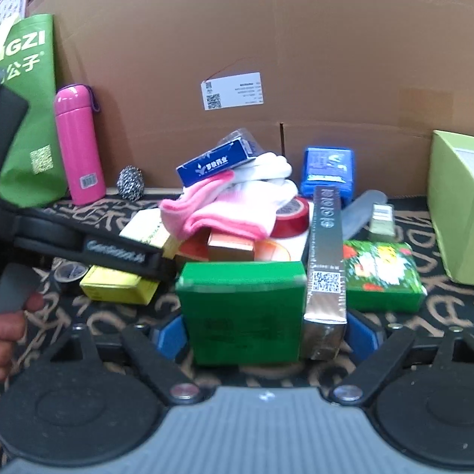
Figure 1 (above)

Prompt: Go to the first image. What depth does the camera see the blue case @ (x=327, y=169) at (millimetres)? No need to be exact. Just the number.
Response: 276

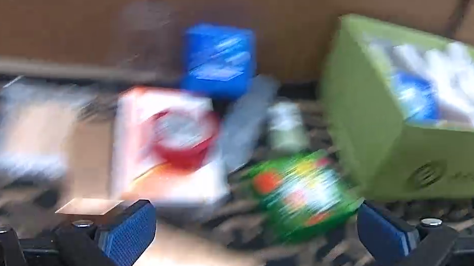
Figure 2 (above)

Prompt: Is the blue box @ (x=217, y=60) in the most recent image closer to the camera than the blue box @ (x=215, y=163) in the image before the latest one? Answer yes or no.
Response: No.

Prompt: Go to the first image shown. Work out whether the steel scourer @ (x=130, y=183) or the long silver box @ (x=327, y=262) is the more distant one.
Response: steel scourer

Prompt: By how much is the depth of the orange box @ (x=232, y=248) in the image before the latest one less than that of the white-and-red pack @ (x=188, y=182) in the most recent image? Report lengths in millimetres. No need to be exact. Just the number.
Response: 55

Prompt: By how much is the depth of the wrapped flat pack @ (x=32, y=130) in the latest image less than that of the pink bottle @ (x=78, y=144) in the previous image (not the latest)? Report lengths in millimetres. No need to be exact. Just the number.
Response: 96

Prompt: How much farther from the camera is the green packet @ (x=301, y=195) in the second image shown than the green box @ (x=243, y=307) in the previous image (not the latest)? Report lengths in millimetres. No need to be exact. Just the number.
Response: 142

